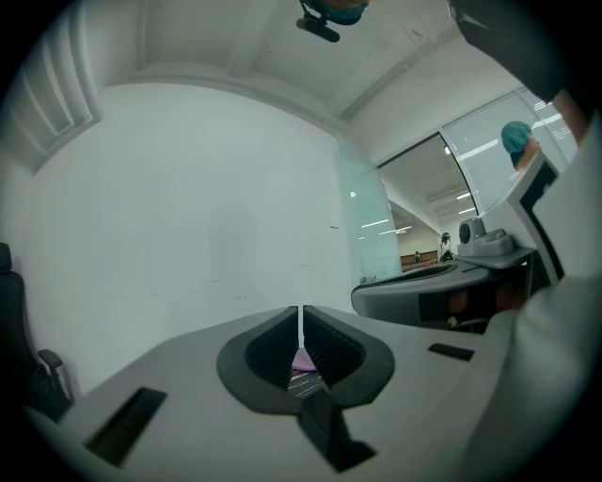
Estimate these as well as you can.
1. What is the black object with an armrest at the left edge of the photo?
It is an office chair.
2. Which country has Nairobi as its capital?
Kenya
3. Check whether the surface at (387, 184) lies at a greater depth than the spot at (303, 361). Return a boolean.
true
4. Is the distance from the camera to the surface at (352, 121) smaller than the distance from the camera to the surface at (313, 248)? Return a boolean.
false
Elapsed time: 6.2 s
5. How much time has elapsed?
The elapsed time is 6.2 seconds.
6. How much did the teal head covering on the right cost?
Can't tell from the photo.
7. Based on this photo, what's the distance between the surface at (229, 310) and the spot at (303, 361)? No need to be exact.
about 391 mm
8. Depth check: which is nearer the camera, the surface at (298, 178) or the surface at (185, 260)?
the surface at (185, 260)
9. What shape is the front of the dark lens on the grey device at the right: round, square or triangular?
Round
